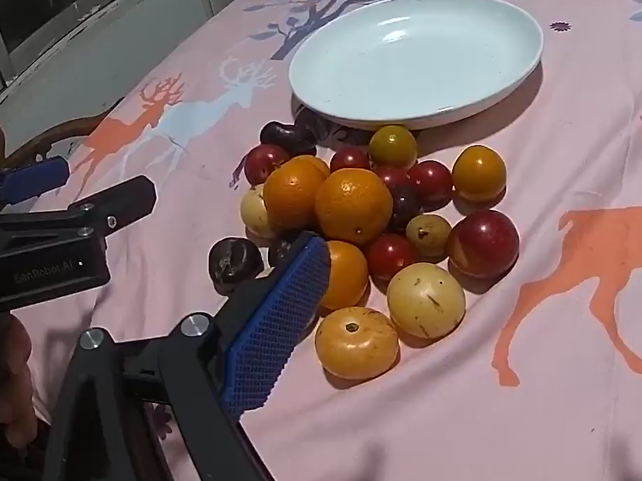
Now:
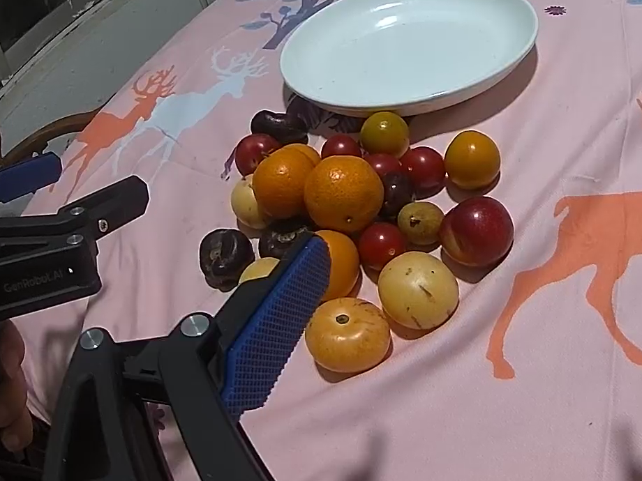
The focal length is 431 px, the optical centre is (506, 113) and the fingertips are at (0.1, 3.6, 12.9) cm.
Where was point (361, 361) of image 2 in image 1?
[369, 368]
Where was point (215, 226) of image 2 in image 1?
[225, 235]
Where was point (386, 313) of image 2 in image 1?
[395, 322]
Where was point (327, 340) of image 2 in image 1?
[337, 347]
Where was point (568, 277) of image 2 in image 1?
[572, 288]
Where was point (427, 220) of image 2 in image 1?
[435, 232]
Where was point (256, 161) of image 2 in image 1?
[266, 171]
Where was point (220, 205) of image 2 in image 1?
[229, 214]
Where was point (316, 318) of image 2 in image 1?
[325, 325]
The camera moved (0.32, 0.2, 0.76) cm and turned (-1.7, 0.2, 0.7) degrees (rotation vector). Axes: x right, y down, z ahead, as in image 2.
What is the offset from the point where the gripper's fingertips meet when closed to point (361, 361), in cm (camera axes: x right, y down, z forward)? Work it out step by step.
In image 1: (369, 368)
Lens distortion: too large to triangulate
Depth by eye ≈ 17.6 cm
Right of the camera ≈ -7.1 cm
Down from the camera ≈ 12.1 cm
From the fingertips = (right, down, depth) − fingertips = (-7.1, 12.1, 17.6) − (0.1, 3.6, 12.9) = (-7.2, 8.5, 4.7) cm
If I closed now, would that point be between the fingertips? no
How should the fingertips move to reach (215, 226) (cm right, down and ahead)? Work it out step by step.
In image 1: (225, 235)
Lens distortion: too large to triangulate
Depth by eye ≈ 25.9 cm
Right of the camera ≈ -21.6 cm
Down from the camera ≈ 8.5 cm
From the fingertips = (right, down, depth) − fingertips = (-21.6, 8.5, 25.9) − (0.1, 3.6, 12.9) = (-21.7, 4.9, 13.0) cm
If I closed now, would that point be between the fingertips? no
